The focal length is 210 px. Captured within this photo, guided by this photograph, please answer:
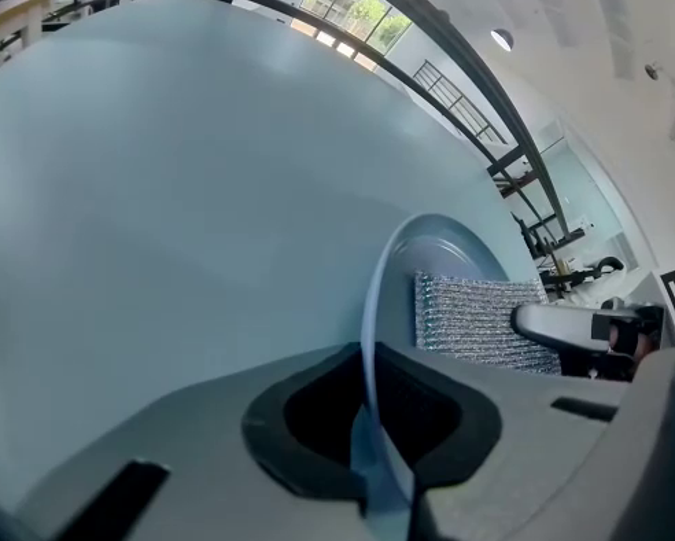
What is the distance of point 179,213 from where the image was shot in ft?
0.326

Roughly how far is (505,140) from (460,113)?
1.448m

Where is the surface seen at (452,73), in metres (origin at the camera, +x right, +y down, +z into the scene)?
(2.979, -5.259, 3.578)

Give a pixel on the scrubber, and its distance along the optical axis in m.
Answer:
(476, 319), 0.138 m

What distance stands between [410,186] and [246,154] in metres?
0.197

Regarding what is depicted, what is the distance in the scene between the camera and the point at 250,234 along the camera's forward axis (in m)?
0.118

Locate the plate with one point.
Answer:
(447, 254)

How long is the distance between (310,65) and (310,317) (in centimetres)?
39.2

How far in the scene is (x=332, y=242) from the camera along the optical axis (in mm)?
147

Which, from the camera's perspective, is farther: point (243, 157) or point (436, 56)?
point (436, 56)

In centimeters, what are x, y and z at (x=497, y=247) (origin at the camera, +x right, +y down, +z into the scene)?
(31.9, -3.8, 34.4)

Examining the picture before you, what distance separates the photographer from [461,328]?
13.9 centimetres

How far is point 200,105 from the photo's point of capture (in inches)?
4.94

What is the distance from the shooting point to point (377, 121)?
10.93 inches

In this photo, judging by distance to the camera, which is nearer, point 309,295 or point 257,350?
point 257,350

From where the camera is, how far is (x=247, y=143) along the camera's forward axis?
0.452ft

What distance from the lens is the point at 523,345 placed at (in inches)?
5.03

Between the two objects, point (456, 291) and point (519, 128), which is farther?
point (519, 128)

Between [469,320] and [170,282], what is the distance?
0.621 ft
